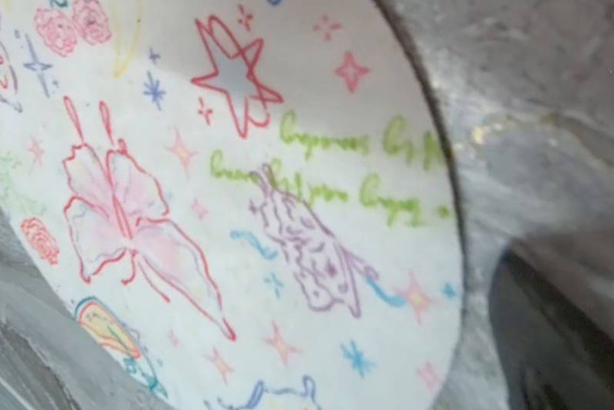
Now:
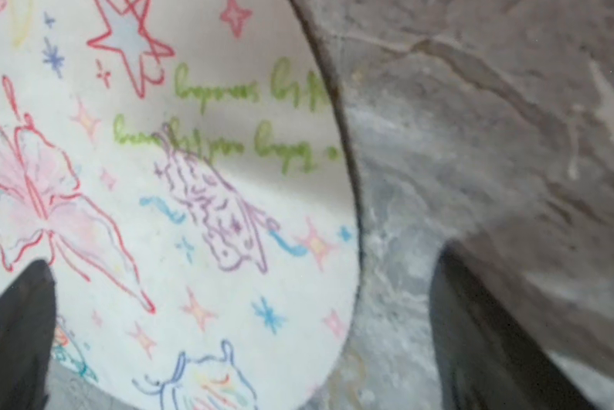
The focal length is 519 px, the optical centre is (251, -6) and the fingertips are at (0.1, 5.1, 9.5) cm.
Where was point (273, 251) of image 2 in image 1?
[368, 298]
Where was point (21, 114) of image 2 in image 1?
[115, 139]
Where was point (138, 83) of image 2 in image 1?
[241, 124]
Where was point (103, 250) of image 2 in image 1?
[186, 275]
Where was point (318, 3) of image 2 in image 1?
[439, 66]
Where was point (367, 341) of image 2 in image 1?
[460, 395]
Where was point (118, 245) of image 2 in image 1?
[203, 272]
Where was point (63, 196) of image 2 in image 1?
[150, 219]
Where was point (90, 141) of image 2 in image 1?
[184, 171]
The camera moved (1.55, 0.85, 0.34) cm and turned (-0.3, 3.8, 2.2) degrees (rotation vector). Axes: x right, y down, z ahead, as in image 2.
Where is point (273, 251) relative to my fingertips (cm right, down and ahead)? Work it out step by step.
Match in image 1: (368, 298)
Lens distortion: small
Without the rotation = (368, 298) rotated by (0.3, -3.8, -2.2) degrees = (343, 286)
Disparity in x = 343 - 273 = 70 px
Pixels from centre = 343 - 251 = 92 px
Depth = (focal length * move right - pixels from centre * move ahead) / disparity = (519 * 1.55 - 92 * 0.34) / 70 = (804.45 - 31.28) / 70 = 773.17 / 70 = 11.0 cm
Right of the camera ~ 0.5 cm
Down from the camera ~ 5.1 cm
Offset = (right, down, depth) - fingertips = (0.5, 5.1, 11.0) - (0.1, 5.1, 9.5) = (0.4, 0.0, 1.5) cm
Would the fingertips close on that exact spot? maybe
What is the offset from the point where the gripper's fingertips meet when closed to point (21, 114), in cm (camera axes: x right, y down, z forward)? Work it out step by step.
Match in image 1: (115, 139)
Lens distortion: small
Without the rotation = (115, 139) rotated by (0.3, -3.8, -2.2) degrees = (84, 145)
Disparity in x = 84 - 21 = 63 px
Pixels from centre = 84 - 251 = -167 px
Depth = (focal length * move right - pixels from centre * move ahead) / disparity = (519 * 1.55 - (-167) * 0.34) / 63 = (804.45 - (-56.78)) / 63 = 861.23 / 63 = 13.7 cm
Right of the camera ~ -6.1 cm
Down from the camera ~ 3.0 cm
Offset = (right, down, depth) - fingertips = (-6.1, 3.0, 13.7) - (0.1, 5.1, 9.5) = (-6.2, -2.1, 4.2) cm
Would the fingertips close on that exact spot? no
